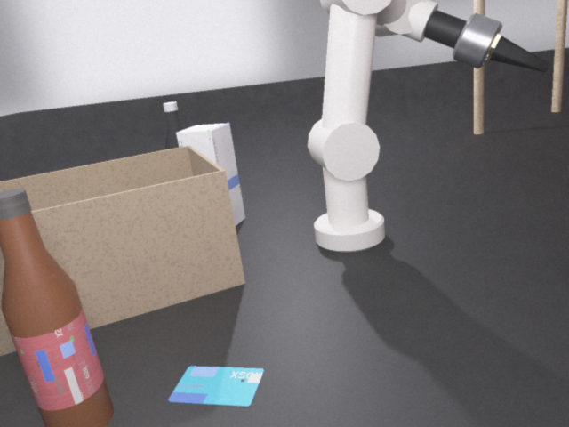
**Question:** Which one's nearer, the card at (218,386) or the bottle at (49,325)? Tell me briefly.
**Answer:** The bottle.

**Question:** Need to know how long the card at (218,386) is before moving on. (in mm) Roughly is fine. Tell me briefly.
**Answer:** About 85 mm.

